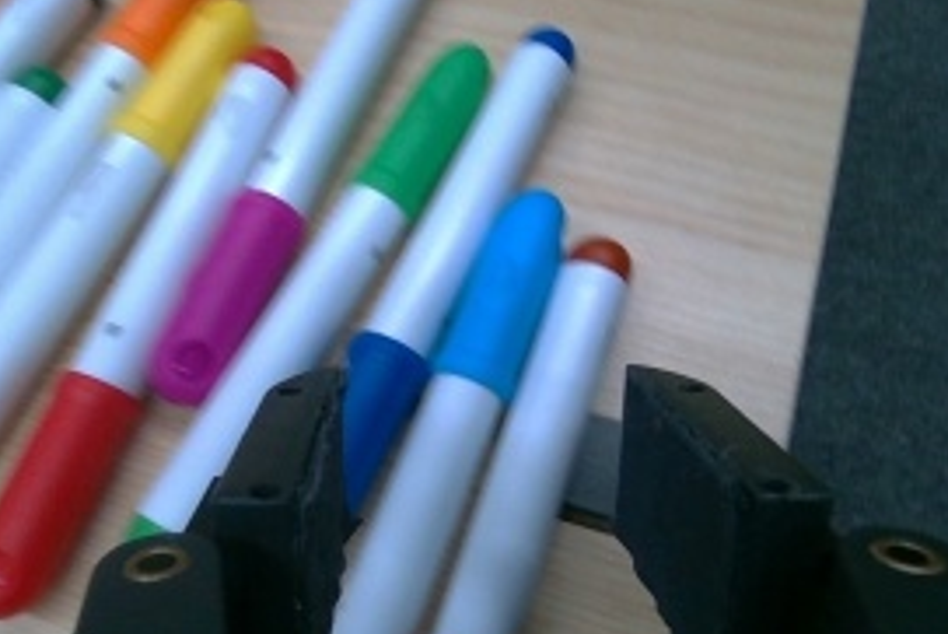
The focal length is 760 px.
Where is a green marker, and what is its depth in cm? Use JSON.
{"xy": [288, 345], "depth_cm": 15.3}
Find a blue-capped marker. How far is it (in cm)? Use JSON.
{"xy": [390, 579], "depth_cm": 13.9}
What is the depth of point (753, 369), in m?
0.16
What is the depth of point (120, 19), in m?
0.18
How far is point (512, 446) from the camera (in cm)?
14.8
